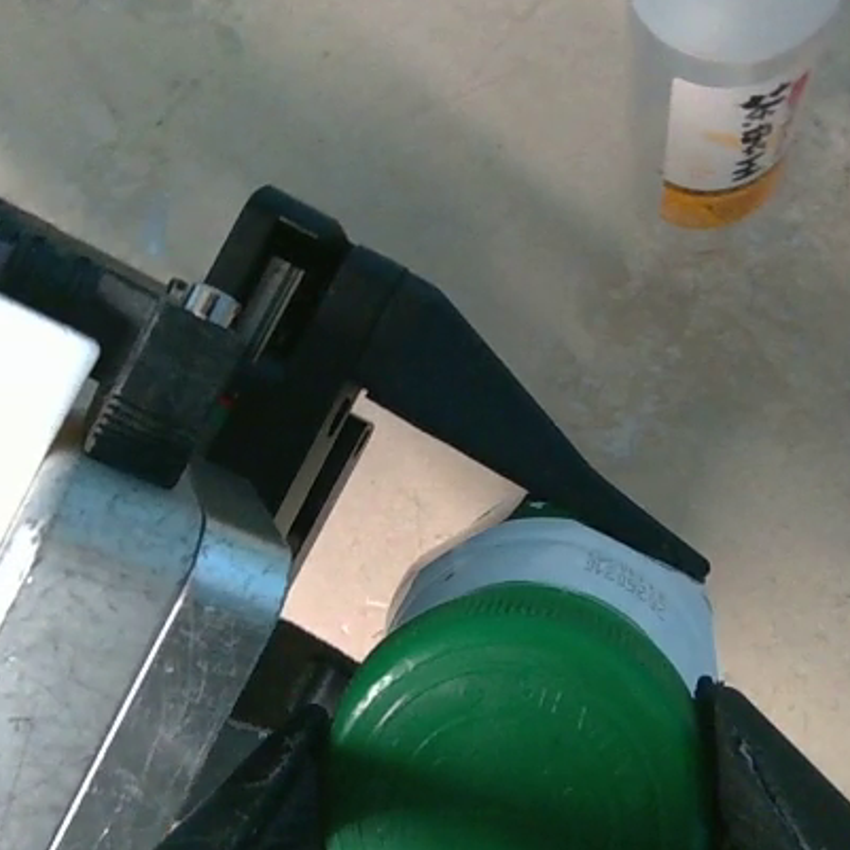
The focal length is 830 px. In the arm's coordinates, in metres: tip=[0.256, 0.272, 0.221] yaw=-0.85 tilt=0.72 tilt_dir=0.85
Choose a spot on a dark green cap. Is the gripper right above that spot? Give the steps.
Dark green cap: at (514, 789)
Where the gripper would land: (517, 738)
Offset right in the image ≈ 0.001 m
Offset up in the image ≈ -0.003 m
Image right, in the arm's axes = (cos(yaw), sin(yaw)) = (cos(-0.85), sin(-0.85)) = (0.660, -0.751)
Image up, in the arm's axes = (-sin(yaw), cos(yaw)) = (0.751, 0.660)
Move = offset right · image right + offset up · image up = 0.001 · (0.660, -0.751) + (-0.003) · (0.751, 0.660) = (-0.002, -0.003) m
Goal = tip + move = (0.256, 0.272) + (-0.002, -0.003) = (0.254, 0.269) m
Length of the move = √((-0.002)² + (-0.003)²) = 0.004 m
Lined up (within 0.02 m)? 0.004 < 0.02, so yes
